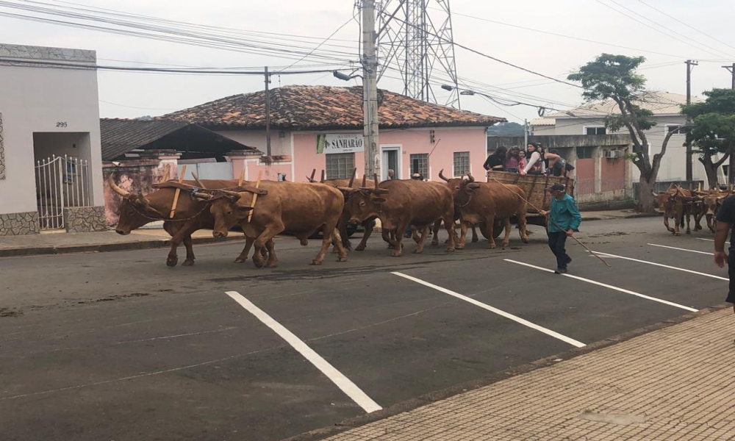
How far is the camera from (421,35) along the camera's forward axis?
120 ft

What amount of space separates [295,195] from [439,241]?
6495mm

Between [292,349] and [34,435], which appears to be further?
[292,349]

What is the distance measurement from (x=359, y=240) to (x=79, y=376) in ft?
43.9

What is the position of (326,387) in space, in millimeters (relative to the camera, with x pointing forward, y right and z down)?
(6980, -352, 1443)

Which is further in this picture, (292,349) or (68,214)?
(68,214)

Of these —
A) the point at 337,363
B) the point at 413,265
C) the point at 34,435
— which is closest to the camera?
the point at 34,435

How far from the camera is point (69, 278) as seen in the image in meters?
11.7

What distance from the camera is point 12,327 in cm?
833

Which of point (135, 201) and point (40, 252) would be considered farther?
point (40, 252)

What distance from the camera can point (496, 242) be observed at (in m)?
18.7

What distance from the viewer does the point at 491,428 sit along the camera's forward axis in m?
6.00

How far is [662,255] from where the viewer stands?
16.9 meters

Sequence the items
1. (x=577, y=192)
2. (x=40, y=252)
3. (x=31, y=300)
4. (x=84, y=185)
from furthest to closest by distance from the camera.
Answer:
(x=577, y=192)
(x=84, y=185)
(x=40, y=252)
(x=31, y=300)

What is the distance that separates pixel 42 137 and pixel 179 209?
10475 mm

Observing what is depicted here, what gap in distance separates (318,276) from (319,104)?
19495 mm

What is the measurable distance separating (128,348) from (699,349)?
19.5ft

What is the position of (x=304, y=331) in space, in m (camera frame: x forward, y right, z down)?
(8.82, -0.69, 1.21)

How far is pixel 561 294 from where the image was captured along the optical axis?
11891 mm

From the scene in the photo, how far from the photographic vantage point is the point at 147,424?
5.86 m

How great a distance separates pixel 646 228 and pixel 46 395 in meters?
21.5

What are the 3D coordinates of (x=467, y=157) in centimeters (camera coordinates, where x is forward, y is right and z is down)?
(3469, 430, -270)

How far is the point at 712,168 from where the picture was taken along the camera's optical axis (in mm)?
39969
